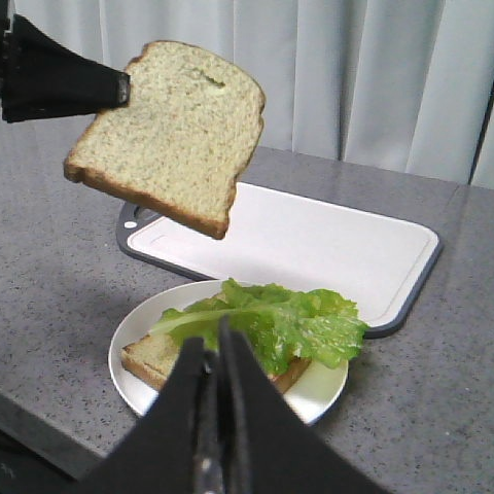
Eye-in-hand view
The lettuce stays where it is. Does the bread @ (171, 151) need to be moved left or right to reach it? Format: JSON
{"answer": "right"}
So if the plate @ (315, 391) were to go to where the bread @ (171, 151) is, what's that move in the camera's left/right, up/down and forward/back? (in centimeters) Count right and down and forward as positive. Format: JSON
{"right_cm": -10.3, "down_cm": -17.0, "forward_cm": -3.9}
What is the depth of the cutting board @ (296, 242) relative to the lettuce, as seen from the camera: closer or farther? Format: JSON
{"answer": "farther"}
